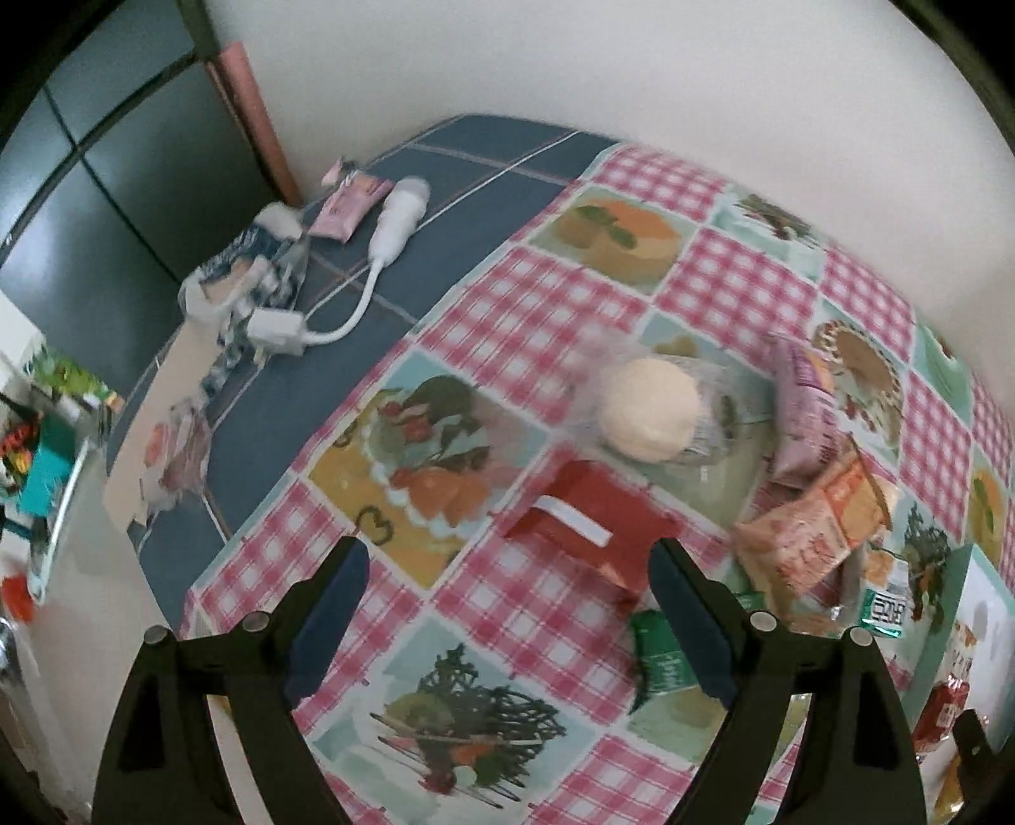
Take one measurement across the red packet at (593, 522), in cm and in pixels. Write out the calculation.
Physical span ≈ 4.2 cm
Opposite edges: (577, 558), (614, 479)
Span in pixels = √((614 - 577)² + (558 - 479)²) = 87 px
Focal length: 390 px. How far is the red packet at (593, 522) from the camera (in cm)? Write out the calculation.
Distance from the camera = focal length × physical span / span in pixels = 390 × 4.2 / 87 = 18.8 cm
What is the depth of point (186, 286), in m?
0.276
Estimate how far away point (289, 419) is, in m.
0.250
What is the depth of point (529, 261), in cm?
28.4
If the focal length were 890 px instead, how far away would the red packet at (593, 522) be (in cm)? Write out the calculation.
Distance from the camera = focal length × physical span / span in pixels = 890 × 4.2 / 87 = 43.0 cm
